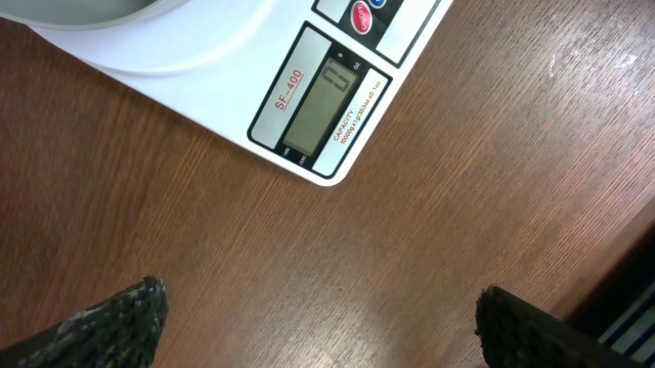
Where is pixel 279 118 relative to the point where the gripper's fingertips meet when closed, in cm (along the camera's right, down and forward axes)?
(-2.5, -7.0, 8.5)

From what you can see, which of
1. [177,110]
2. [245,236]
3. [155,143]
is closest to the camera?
[177,110]

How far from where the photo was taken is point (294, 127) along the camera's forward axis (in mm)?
183

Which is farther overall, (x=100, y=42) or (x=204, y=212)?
(x=204, y=212)

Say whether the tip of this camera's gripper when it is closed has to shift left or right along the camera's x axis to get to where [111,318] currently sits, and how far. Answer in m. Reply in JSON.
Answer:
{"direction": "left", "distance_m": 0.047}

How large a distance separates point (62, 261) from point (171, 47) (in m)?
0.169

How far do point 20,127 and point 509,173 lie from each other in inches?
11.98

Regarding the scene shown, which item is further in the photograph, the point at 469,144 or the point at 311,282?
the point at 311,282

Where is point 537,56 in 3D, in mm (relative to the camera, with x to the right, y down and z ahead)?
(127, -77, 199)

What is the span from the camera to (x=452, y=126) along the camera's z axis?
0.208 meters

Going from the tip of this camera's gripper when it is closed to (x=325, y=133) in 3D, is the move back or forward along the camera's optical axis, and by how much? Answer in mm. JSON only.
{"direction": "forward", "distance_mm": 92}

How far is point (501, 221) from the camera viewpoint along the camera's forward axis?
229 millimetres

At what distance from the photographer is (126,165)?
0.204 m

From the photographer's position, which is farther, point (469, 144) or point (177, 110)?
point (469, 144)

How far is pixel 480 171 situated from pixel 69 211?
0.268 meters

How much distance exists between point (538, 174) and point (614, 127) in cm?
5.5

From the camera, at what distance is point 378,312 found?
0.245 meters

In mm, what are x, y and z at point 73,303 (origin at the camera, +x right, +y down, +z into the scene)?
(-178, 83, 230)

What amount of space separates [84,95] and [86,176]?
4.9cm

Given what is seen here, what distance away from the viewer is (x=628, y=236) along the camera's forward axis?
238 millimetres

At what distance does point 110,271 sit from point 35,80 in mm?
126

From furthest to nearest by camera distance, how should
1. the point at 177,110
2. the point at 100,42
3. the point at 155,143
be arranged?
1. the point at 155,143
2. the point at 177,110
3. the point at 100,42

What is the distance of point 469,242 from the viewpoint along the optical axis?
0.233m

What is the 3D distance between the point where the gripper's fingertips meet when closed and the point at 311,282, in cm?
14.4

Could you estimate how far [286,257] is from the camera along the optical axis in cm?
22.8

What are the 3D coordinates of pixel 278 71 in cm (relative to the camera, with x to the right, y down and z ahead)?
(-2.6, -5.9, 17.2)

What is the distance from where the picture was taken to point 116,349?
0.077 meters
